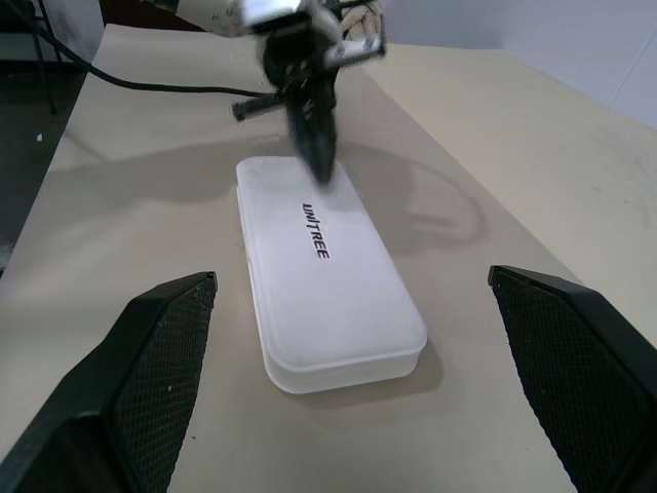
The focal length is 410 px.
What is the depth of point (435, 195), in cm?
35.6
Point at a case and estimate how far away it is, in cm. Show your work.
Pixel: (322, 276)
Edges: (250, 280), (389, 256)
Size in pixels = sqrt((389 - 250)**2 + (280 - 256)**2) = 141 px
Real size ~ 8.3 cm
Distance = focal length * real size / size in pixels = 410 * 8.3 / 141 = 24.1 cm
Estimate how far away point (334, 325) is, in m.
0.201
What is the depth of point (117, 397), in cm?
5.6
